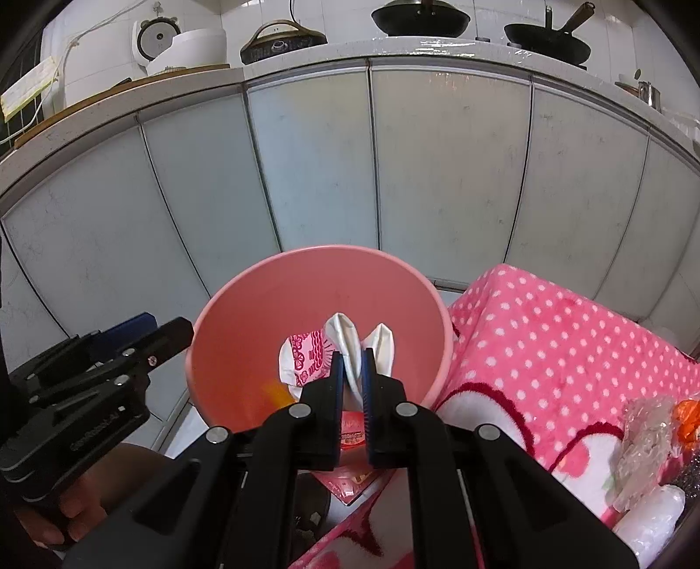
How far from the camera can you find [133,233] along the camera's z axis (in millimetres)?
420

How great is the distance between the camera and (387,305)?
0.946 ft

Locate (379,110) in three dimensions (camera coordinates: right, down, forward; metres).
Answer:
(0.070, -0.441, 0.561)

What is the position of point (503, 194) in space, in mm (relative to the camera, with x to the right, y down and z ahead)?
(397, -246, 593)

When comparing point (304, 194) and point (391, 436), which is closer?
point (391, 436)

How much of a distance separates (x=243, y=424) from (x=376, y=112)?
2.246ft

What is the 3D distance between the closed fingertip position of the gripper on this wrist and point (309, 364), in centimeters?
3.9

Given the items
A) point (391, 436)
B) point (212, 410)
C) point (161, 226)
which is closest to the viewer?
point (391, 436)

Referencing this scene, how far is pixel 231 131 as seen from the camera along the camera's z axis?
615 mm

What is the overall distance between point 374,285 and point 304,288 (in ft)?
0.27

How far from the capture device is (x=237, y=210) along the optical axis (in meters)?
0.73

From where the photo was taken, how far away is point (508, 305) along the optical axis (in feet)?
0.66

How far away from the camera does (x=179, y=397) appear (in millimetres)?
589

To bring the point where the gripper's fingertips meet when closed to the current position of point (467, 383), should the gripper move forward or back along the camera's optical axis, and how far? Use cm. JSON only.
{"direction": "forward", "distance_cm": 3.2}

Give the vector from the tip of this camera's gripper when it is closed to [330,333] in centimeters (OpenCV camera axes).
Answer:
(-1.2, -1.3, 1.3)

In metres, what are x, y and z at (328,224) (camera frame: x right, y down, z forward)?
(-0.072, -0.207, 0.854)

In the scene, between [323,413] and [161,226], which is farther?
[161,226]

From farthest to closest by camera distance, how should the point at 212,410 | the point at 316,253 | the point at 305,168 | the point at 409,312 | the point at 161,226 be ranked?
the point at 305,168, the point at 161,226, the point at 316,253, the point at 409,312, the point at 212,410

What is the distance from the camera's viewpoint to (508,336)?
0.593 ft

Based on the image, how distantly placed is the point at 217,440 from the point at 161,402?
0.70m

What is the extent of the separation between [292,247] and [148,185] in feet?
1.95

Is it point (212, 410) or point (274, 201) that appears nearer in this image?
point (212, 410)

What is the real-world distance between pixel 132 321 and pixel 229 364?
12.4 centimetres

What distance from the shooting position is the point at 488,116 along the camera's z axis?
0.48 metres

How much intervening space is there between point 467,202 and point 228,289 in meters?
0.63

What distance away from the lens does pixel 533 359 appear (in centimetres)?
16.7

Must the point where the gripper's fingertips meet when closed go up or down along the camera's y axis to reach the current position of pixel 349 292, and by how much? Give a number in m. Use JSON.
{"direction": "up", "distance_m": 0.032}
